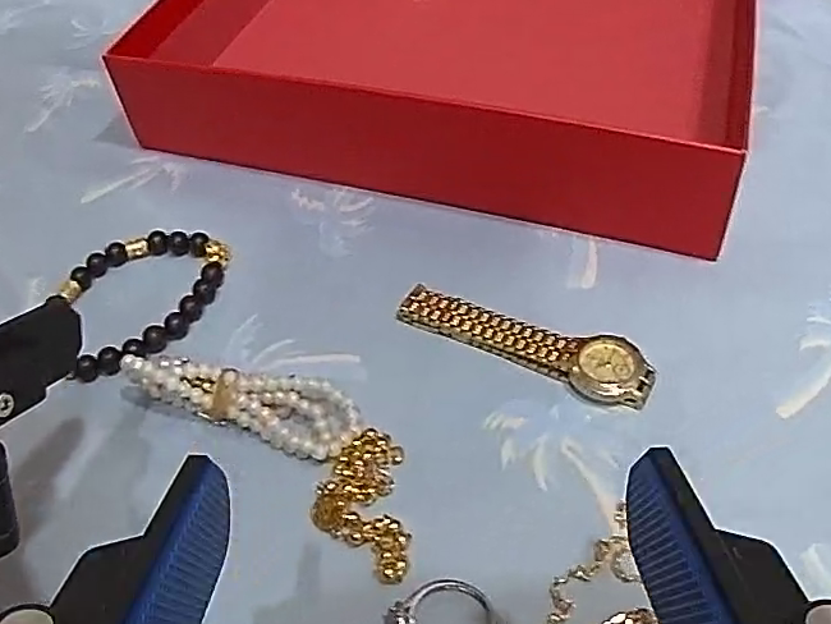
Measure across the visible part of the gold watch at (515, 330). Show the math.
True size ~ 7.9 cm
Endpoints: (414, 288), (650, 388)
Apparent size = sqrt((650 - 414)**2 + (388 - 288)**2) = 256 px
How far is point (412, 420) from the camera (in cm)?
21.8
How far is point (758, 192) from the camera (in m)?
0.28
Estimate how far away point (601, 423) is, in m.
0.21
